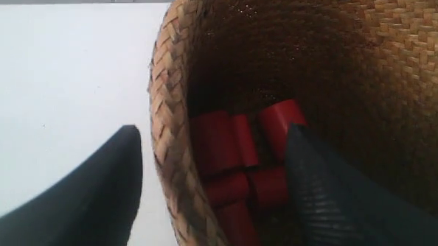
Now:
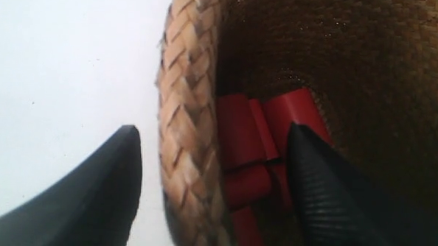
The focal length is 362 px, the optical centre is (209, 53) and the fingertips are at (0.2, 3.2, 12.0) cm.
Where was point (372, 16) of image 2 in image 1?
[323, 42]
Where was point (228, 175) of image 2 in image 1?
[211, 181]
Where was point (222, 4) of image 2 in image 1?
[190, 38]
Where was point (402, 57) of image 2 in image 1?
[352, 74]
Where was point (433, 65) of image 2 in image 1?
[376, 80]
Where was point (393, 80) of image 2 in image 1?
[348, 94]
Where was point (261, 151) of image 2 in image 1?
[240, 160]
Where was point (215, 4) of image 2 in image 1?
[185, 39]
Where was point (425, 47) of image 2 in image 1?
[368, 66]
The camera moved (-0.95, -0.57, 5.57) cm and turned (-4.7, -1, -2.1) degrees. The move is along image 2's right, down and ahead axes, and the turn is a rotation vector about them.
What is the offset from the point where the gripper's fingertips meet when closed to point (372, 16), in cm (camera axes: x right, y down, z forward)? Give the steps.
Match in image 1: (323, 42)
Lens distortion: small
With the camera's turn undone = (323, 42) rotated by (4.7, 1, 2.1) degrees = (332, 16)
Shift in x = 332 - 372 = -40 px
Pixels from centre = 332 - 209 = 123 px
Depth = (focal length · move right - pixels from centre · move ahead) / shift = (362 · (-0.95) - 123 · 5.57) / (-40) = (-343.9 - 685.11) / (-40) = -1029.01 / (-40) = 25.7 cm
Right of the camera = (x - centre x) · depth / focal length = (372 - 209) · 25.7 / 362 = 11.6 cm
Down from the camera = (y - centre y) · depth / focal length = (16 - 53) · 25.7 / 362 = -2.6 cm
Offset = (right, down, depth) - fingertips = (11.6, -2.6, 25.7) - (0.2, 3.2, 12.0) = (11.4, -5.8, 13.7) cm
Between the fingers? no
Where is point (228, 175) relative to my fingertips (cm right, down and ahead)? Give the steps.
Match in image 1: (211, 181)
Lens distortion: small
With the camera's turn undone = (211, 181) rotated by (4.7, 1, 2.1) degrees = (213, 149)
Shift in y = 149 - 175 = -26 px
Pixels from centre = 149 - 53 = 96 px
Depth = (focal length · move down - pixels from centre · move ahead) / shift = (362 · (-0.57) - 96 · 5.57) / (-26) = (-206.34 - 534.72) / (-26) = -741.06 / (-26) = 28.5 cm
Right of the camera = (x - centre x) · depth / focal length = (228 - 209) · 28.5 / 362 = 1.5 cm
Down from the camera = (y - centre y) · depth / focal length = (175 - 53) · 28.5 / 362 = 9.6 cm
Offset = (right, down, depth) - fingertips = (1.5, 9.6, 28.5) - (0.2, 3.2, 12.0) = (1.3, 6.4, 16.5) cm
Between the fingers? no
